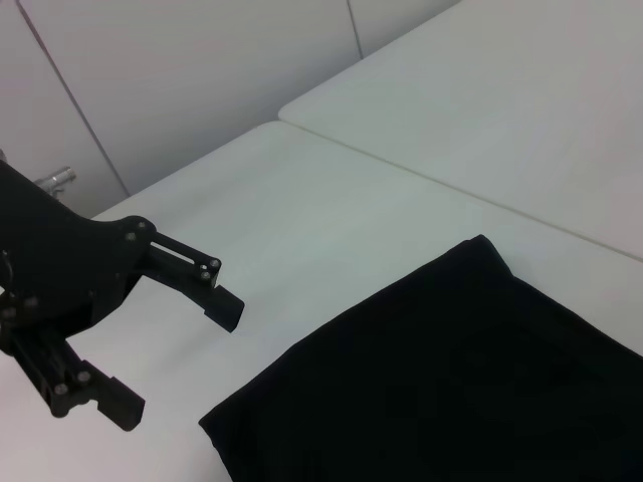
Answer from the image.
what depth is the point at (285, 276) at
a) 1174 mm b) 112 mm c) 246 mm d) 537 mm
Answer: d) 537 mm
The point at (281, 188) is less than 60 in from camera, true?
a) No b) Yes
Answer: b) Yes
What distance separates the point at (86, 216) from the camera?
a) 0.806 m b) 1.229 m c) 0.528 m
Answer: a) 0.806 m
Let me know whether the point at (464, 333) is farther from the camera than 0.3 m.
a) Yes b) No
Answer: a) Yes
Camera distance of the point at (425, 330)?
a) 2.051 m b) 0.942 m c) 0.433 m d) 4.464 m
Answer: c) 0.433 m
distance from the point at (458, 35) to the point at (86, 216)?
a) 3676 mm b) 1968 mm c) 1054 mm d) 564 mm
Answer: d) 564 mm
